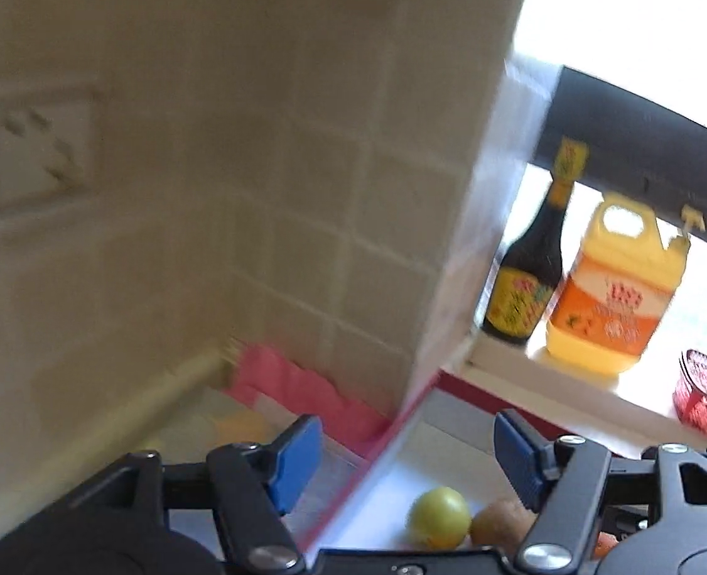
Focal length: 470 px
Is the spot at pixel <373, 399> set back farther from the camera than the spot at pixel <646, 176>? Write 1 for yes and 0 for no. 0
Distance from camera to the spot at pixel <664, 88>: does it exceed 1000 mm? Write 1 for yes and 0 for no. 0
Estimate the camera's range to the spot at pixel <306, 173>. 357 mm
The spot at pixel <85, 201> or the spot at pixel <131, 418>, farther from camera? The spot at pixel <131, 418>
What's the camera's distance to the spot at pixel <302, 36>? 320 mm
